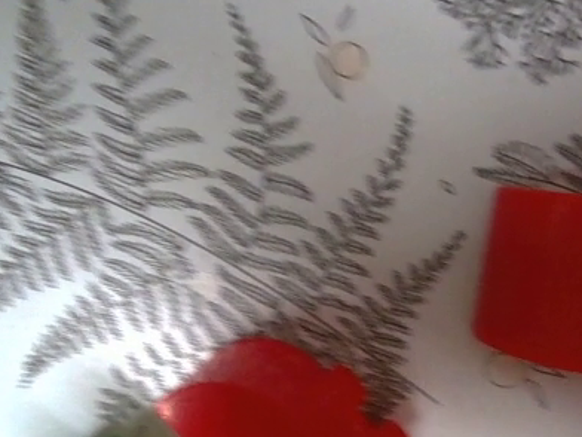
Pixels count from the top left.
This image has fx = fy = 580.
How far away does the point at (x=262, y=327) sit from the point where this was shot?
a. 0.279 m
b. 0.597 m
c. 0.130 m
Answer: c. 0.130 m
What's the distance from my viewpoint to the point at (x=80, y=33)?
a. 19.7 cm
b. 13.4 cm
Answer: b. 13.4 cm
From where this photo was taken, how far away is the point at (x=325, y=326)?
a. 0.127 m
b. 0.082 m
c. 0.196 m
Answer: a. 0.127 m
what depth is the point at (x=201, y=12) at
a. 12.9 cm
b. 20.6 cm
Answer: a. 12.9 cm
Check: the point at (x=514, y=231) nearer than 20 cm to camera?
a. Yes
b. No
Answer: a. Yes
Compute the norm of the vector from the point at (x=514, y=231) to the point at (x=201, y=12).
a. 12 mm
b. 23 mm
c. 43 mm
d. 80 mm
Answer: d. 80 mm
